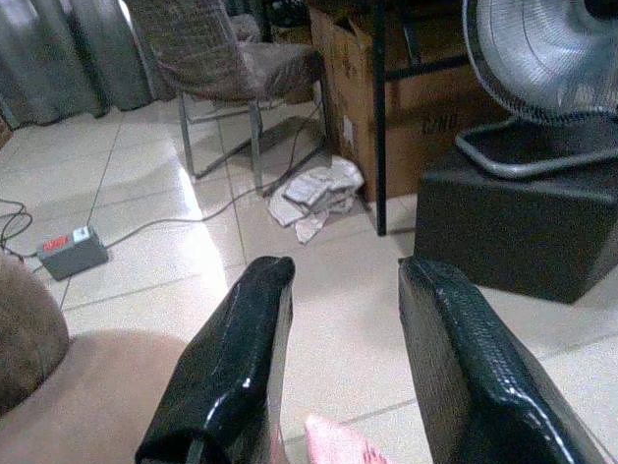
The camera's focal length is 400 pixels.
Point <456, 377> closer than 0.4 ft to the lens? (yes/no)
yes

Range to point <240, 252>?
roughly 4.0 ft

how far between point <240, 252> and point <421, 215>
roughly 1.8 ft

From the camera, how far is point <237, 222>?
roughly 4.4 ft

